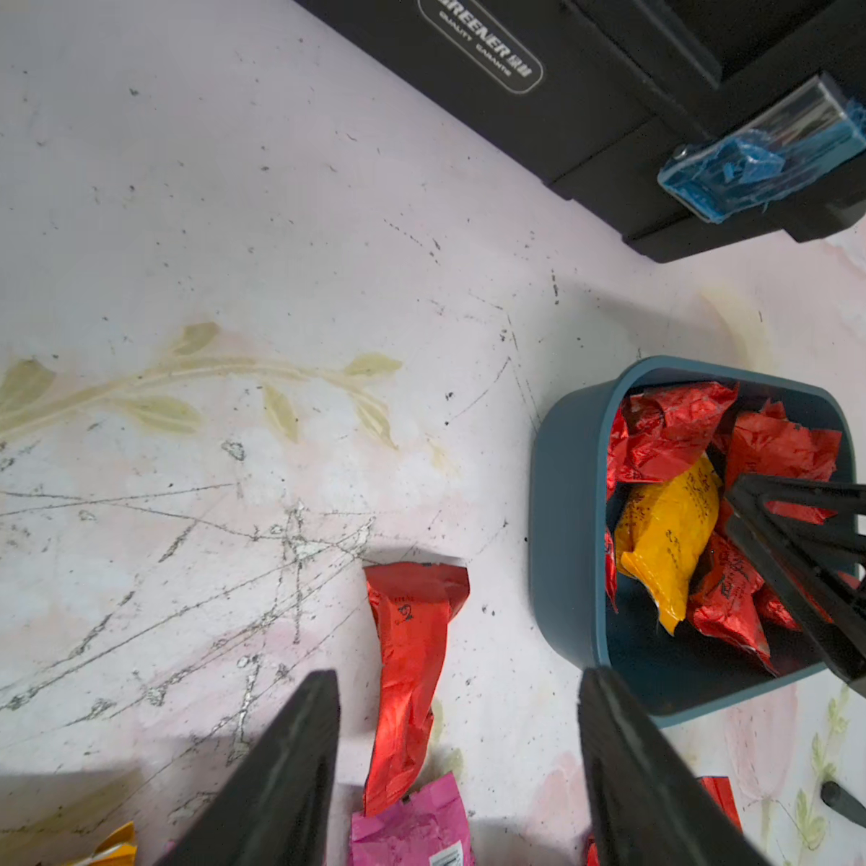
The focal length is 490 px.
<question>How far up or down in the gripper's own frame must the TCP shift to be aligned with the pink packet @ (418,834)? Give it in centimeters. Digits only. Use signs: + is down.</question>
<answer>16.2</answer>
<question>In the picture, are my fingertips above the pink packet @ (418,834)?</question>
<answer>yes</answer>
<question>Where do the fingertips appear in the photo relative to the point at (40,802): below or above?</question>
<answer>above</answer>
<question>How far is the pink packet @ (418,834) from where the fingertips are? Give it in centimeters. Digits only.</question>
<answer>17.2</answer>
